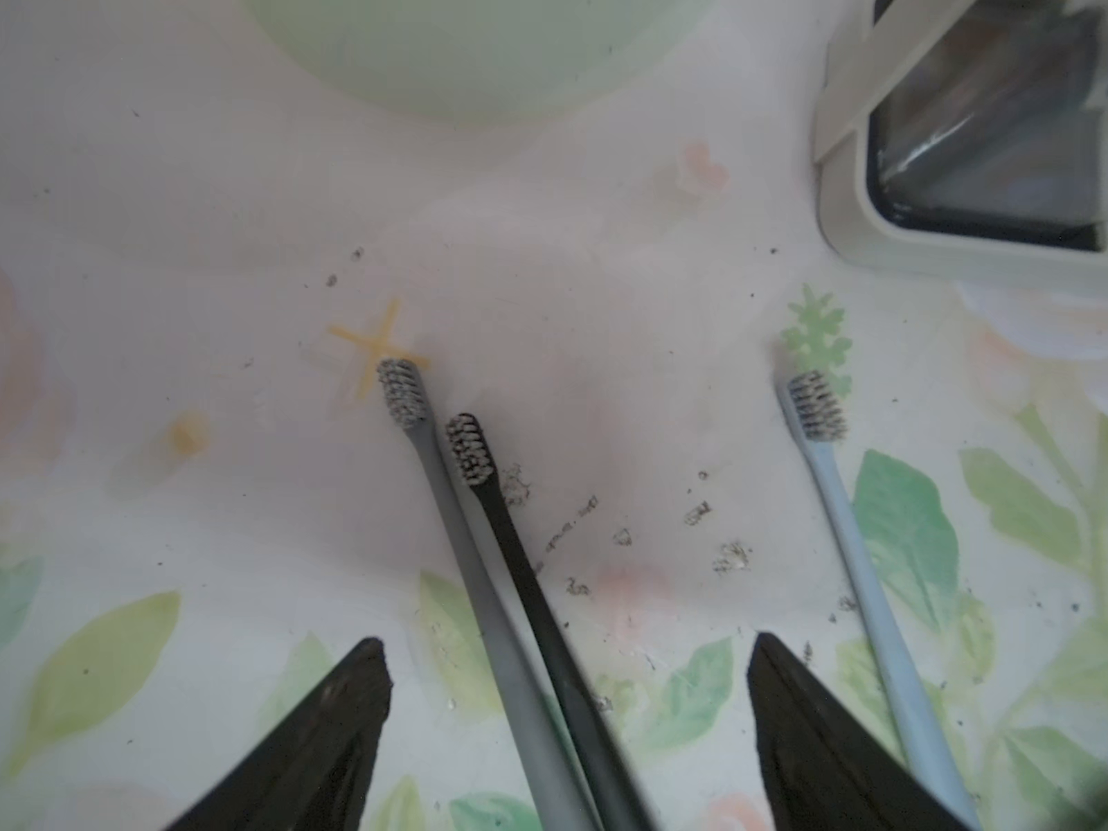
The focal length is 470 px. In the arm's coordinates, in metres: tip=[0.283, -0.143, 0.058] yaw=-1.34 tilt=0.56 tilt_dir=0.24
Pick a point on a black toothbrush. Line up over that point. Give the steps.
Black toothbrush: at (519, 555)
Spot straight below the gripper: (573, 593)
Offset right in the image ~ -0.017 m
Offset up in the image ~ 0.011 m
Image right, in the arm's axes = (cos(yaw), sin(yaw)) = (cos(-1.34), sin(-1.34)) = (0.229, -0.973)
Image up, in the arm's axes = (-sin(yaw), cos(yaw)) = (0.973, 0.229)
Move = offset right * image right + offset up * image up = -0.017 * (0.229, -0.973) + 0.011 * (0.973, 0.229) = (0.007, 0.019) m
Target = tip + move = (0.283, -0.143) + (0.007, 0.019) = (0.290, -0.124) m
Distance to move = sqrt(0.007**2 + 0.019**2) = 0.02025 m
Already lined up (within 0.02 m)? 0.02025 >= 0.02, so no
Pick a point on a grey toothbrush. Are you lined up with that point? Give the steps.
Grey toothbrush: at (470, 562)
Spot straight below the gripper: (573, 593)
Offset right in the image ~ -0.032 m
Offset up in the image ~ 0.009 m
Image right, in the arm's axes = (cos(yaw), sin(yaw)) = (cos(-1.34), sin(-1.34)) = (0.229, -0.973)
Image up, in the arm's axes = (-sin(yaw), cos(yaw)) = (0.973, 0.229)
Move = offset right * image right + offset up * image up = -0.032 * (0.229, -0.973) + 0.009 * (0.973, 0.229) = (0.001, 0.033) m
Target = tip + move = (0.283, -0.143) + (0.001, 0.033) = (0.284, -0.110) m
Distance to move = sqrt(0.001**2 + 0.033**2) = 0.033 m
Lined up (within 0.02 m)? 0.033 >= 0.02, so no
